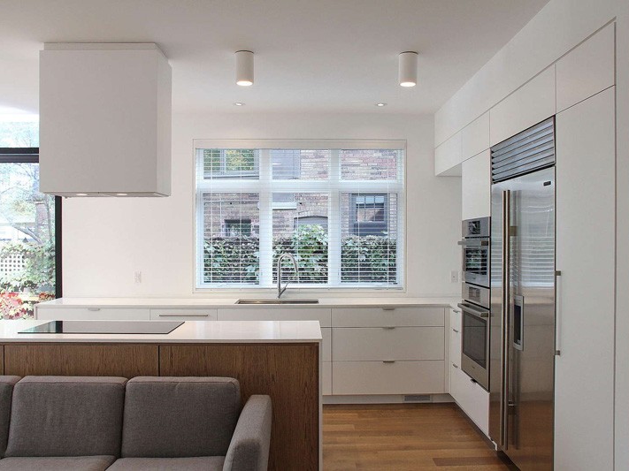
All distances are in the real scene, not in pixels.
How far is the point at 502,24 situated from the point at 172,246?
11.1 feet

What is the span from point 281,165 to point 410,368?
2180 millimetres

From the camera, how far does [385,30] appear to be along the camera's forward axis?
9.53 ft

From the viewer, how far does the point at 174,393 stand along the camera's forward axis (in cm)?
241

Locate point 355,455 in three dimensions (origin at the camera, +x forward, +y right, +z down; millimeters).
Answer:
(3412, 264, 1426)

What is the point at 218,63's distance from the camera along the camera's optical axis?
3.48 meters

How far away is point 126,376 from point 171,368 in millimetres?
223

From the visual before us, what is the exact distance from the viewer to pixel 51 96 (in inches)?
122

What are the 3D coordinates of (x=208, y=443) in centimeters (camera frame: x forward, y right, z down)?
(239, -48, 94)

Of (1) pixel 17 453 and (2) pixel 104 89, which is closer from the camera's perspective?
(1) pixel 17 453

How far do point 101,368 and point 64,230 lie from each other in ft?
8.82

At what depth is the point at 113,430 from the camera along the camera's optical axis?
2.41m

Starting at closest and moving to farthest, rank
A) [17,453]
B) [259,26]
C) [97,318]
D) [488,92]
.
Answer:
[17,453], [259,26], [488,92], [97,318]

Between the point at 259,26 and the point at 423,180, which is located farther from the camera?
the point at 423,180

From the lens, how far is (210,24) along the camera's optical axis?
2840 mm

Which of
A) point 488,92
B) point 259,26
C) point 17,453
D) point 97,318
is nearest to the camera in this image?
point 17,453

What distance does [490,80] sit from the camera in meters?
3.37

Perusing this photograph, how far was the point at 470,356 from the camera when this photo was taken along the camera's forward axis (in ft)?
12.4

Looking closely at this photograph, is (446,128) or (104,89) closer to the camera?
(104,89)

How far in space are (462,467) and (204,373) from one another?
5.67ft

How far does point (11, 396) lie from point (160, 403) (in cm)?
71

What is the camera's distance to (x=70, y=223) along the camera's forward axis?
493cm

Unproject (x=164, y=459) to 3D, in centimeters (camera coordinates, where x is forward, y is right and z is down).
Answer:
(235, -67, 99)
